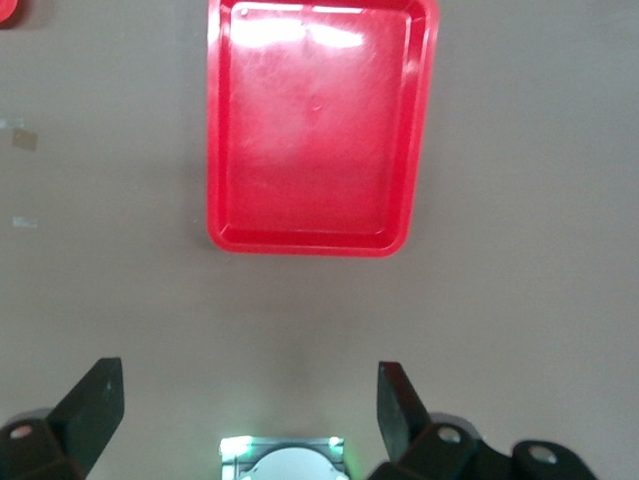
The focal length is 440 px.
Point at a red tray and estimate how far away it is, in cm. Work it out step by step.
Position in the image: (321, 62)
Edges: (208, 110), (423, 123)
Size in pixels = √((423 − 208)² + (123 − 110)²) = 215 px
Actual size ≈ 26.1 cm
Depth = focal length × actual size ÷ size in pixels = 440 × 26.1 ÷ 215 = 53.4 cm
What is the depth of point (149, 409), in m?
0.68
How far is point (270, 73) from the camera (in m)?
0.54
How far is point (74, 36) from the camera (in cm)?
51.8
